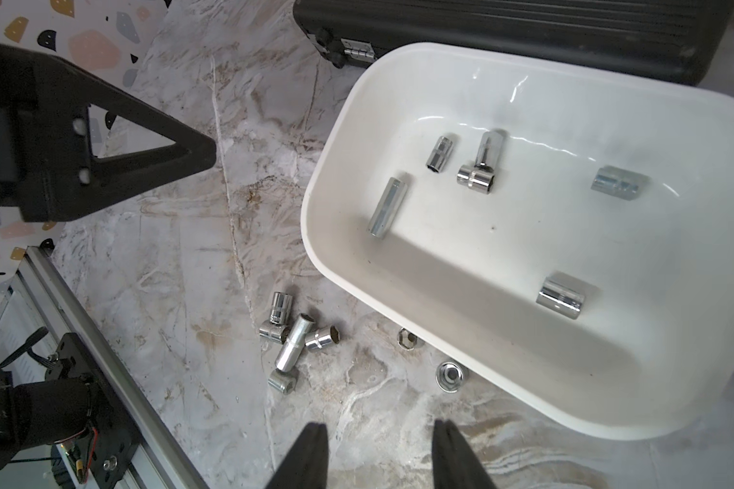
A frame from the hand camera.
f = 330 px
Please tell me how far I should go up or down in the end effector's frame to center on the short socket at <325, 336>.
down: 9.1 cm

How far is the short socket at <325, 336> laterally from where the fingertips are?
left: 4.8 cm

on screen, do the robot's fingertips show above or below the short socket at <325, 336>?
below

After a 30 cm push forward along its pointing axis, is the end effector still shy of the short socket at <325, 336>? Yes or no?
no

